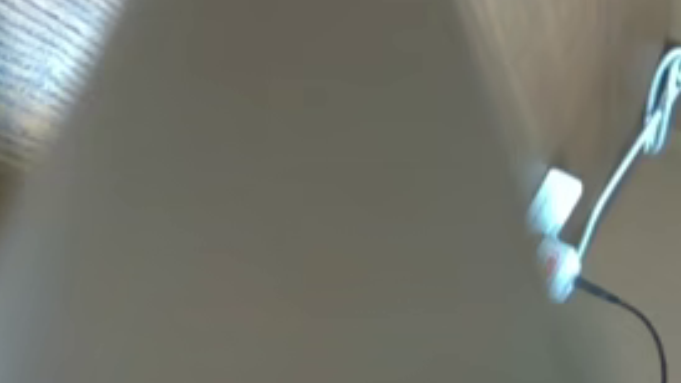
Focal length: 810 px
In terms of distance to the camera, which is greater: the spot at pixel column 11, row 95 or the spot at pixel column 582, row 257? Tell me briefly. The spot at pixel column 582, row 257 is deeper.
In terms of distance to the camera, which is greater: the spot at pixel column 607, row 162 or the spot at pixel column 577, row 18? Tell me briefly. The spot at pixel column 607, row 162 is deeper.
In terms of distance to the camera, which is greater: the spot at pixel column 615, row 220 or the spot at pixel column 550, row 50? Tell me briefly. The spot at pixel column 615, row 220 is deeper.
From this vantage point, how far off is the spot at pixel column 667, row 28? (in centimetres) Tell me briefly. Approximately 81.1 centimeters.
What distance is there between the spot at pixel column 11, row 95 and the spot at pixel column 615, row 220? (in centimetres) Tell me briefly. About 91.5 centimeters, straight-line.
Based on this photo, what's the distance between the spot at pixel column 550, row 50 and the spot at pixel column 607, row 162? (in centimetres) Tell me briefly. 38.9 centimeters
